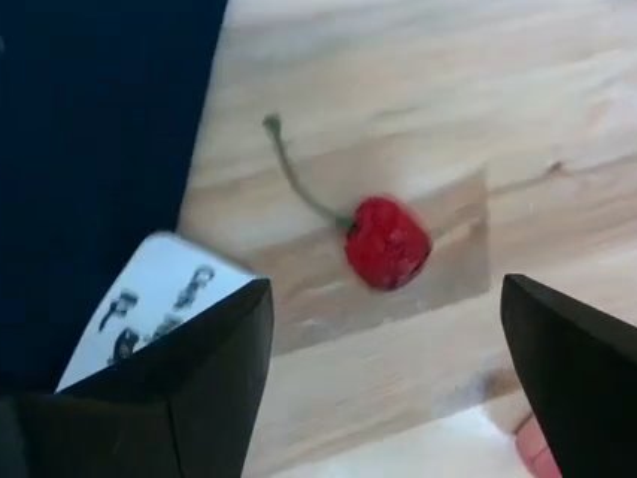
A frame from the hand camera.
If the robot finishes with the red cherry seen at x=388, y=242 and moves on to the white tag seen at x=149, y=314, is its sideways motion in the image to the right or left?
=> left
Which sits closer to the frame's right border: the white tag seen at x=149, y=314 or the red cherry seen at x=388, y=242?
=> the red cherry
